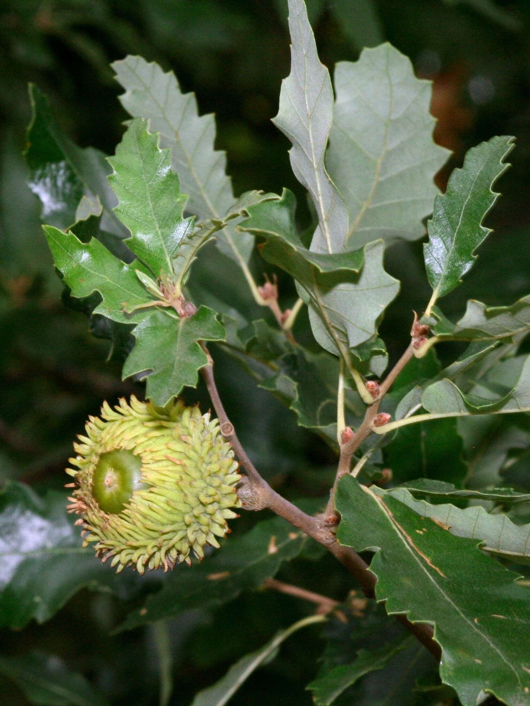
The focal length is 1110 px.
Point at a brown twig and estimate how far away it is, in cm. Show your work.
Location: (296, 517)
Edge pixels: (200, 368), (438, 659)
Size in the image = √((438 - 200)² + (659 - 368)²) = 376 px
True size ≈ 7.8 cm
Depth = focal length × true size / size in the image = 1110 × 7.8 / 376 = 23.0 cm
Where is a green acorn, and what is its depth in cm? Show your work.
Location: (153, 484)
Edge pixels: (143, 572), (161, 408)
Size in the image = √((161 - 143)² + (572 - 408)²) = 165 px
True size ≈ 3.4 cm
Depth = focal length × true size / size in the image = 1110 × 3.4 / 165 = 22.9 cm
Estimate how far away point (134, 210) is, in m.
0.232
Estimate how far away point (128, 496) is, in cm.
22.6
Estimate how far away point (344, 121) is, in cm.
27.9
